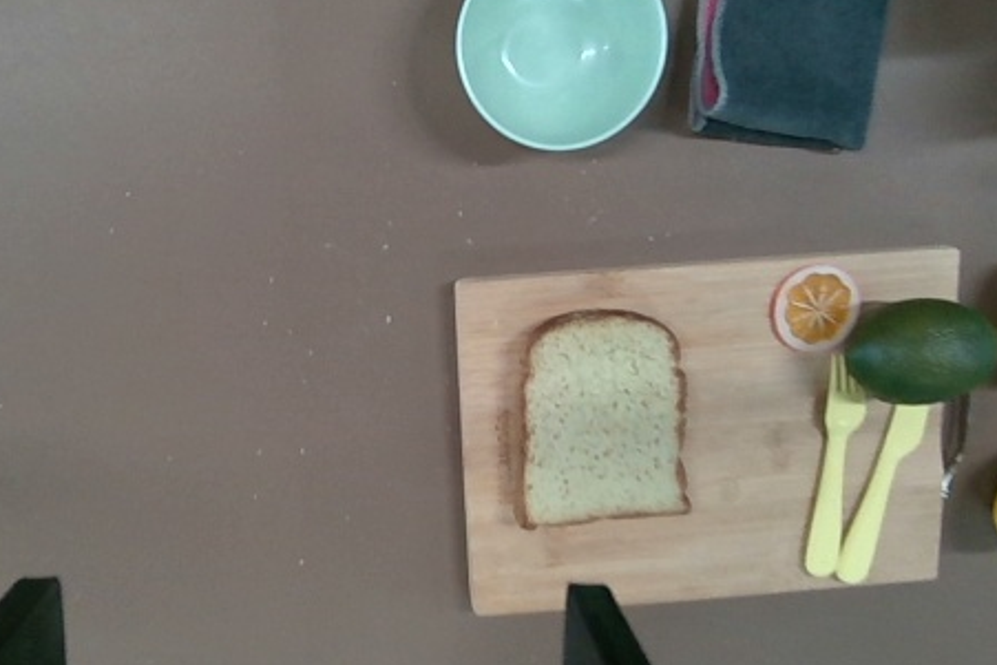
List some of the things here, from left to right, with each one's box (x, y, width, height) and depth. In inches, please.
1. wooden cutting board: [455, 247, 504, 367], 22.7 in
2. bread slice: [517, 309, 173, 219], 22.0 in
3. dried orange slice: [772, 263, 88, 88], 21.8 in
4. yellow fork: [805, 356, 62, 221], 22.1 in
5. yellow fork: [838, 404, 90, 179], 22.5 in

